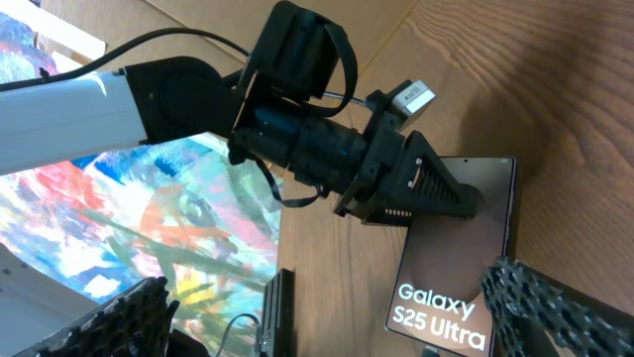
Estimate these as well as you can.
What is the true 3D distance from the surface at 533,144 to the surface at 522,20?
It's about 16.1 cm.

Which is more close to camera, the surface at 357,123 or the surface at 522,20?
I'd say the surface at 522,20.

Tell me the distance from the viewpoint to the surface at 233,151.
Depth: 27.3 cm.

